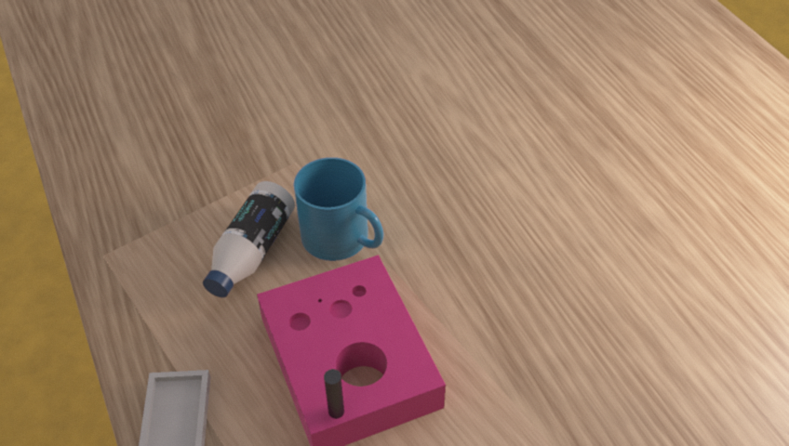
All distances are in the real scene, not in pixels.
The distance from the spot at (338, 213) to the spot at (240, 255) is 11.4 centimeters.
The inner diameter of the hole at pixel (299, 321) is 2.2 centimeters.
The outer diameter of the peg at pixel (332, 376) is 1.5 centimeters.
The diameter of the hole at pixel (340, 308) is 2.3 centimeters.
